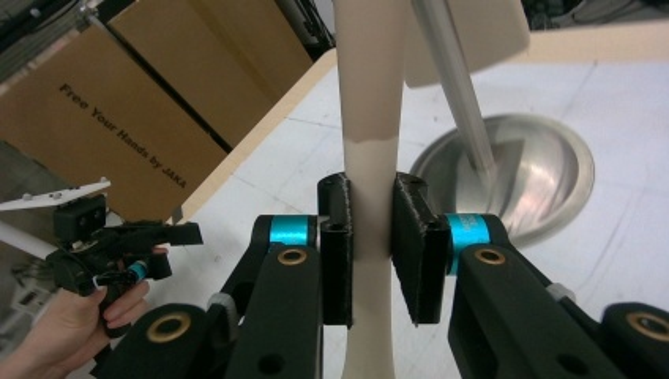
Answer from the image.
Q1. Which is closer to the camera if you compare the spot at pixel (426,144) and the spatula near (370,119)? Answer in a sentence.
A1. Of the spatula near (370,119) and the spot at pixel (426,144), the one nearer the lens is the spatula near (370,119).

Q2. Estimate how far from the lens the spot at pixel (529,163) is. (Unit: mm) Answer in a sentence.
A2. The z-distance from the camera to the spot at pixel (529,163) is 265 millimeters.

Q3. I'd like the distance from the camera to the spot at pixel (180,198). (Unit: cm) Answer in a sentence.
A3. From the viewpoint of this photo, the spot at pixel (180,198) is 194.4 centimeters away.

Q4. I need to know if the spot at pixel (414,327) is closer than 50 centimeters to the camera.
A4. yes

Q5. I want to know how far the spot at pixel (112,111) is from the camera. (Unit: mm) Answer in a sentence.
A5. The depth of the spot at pixel (112,111) is 1643 millimeters.

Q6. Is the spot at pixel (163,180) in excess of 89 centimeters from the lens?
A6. yes

